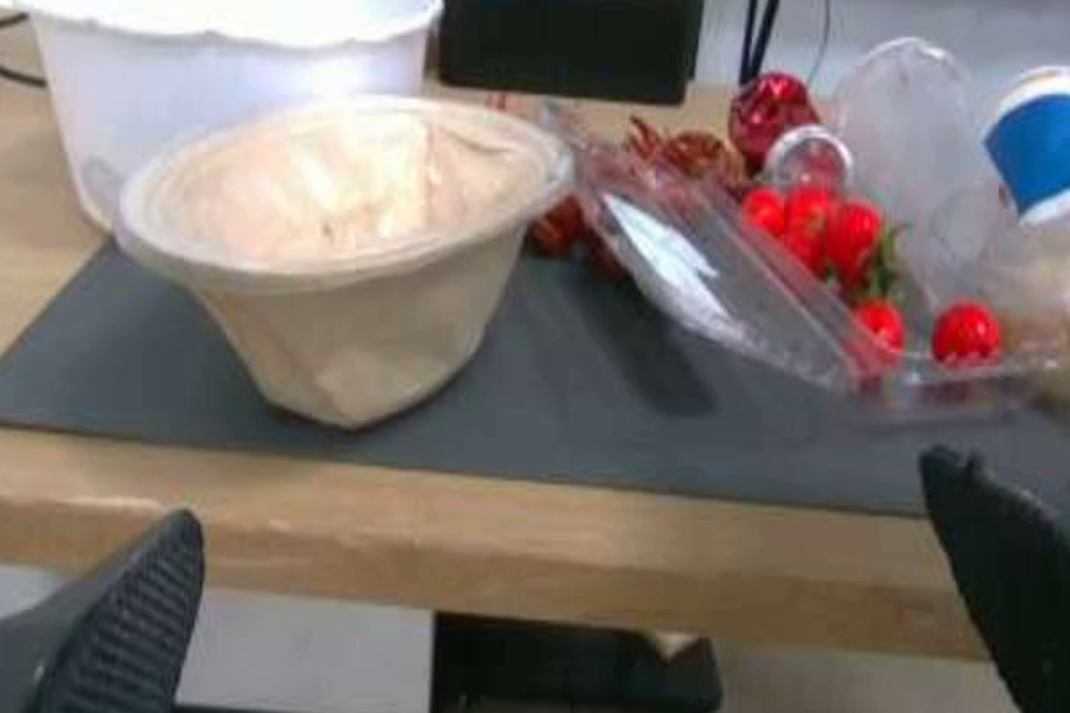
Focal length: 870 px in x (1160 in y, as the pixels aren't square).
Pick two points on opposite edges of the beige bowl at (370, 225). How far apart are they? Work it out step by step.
Actual size ≈ 12.1 cm
Edges: (267, 118), (479, 338)
Size in pixels = sqrt((479 - 267)^2 + (338 - 118)^2) = 306 px
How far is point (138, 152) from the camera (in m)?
0.389
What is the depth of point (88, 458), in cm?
29.4
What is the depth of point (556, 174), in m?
0.346
